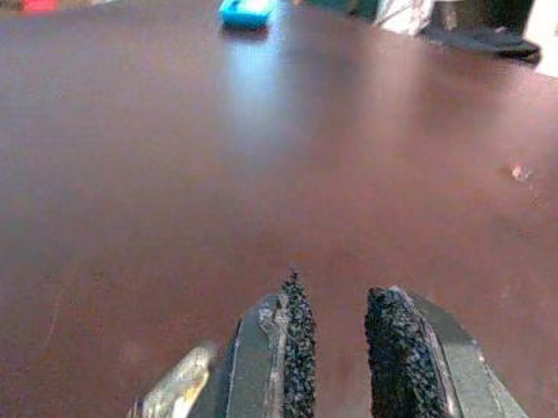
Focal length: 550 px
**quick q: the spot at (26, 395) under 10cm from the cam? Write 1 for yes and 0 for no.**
0

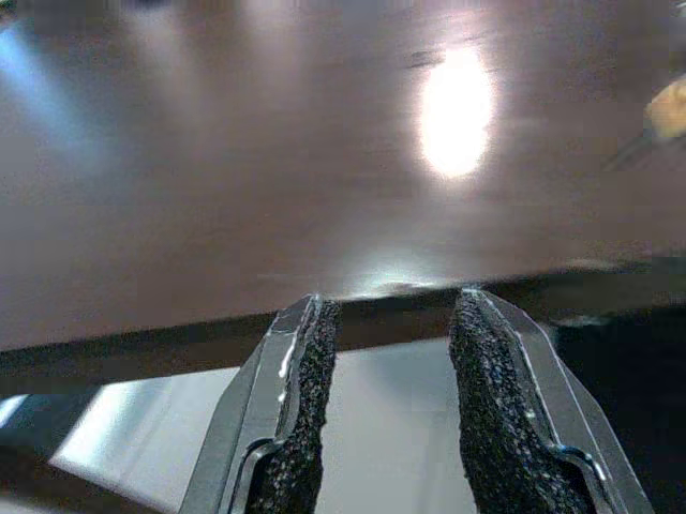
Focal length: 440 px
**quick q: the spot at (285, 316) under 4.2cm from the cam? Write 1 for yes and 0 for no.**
0

